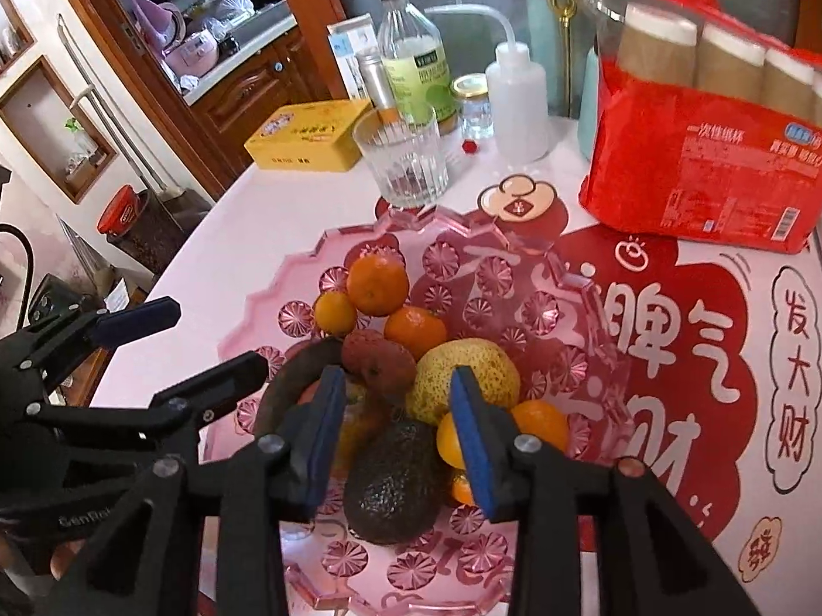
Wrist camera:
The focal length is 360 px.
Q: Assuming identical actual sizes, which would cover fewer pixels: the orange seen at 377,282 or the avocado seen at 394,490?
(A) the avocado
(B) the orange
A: (B)
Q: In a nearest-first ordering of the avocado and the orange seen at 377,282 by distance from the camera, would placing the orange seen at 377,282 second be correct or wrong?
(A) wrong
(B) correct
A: (B)
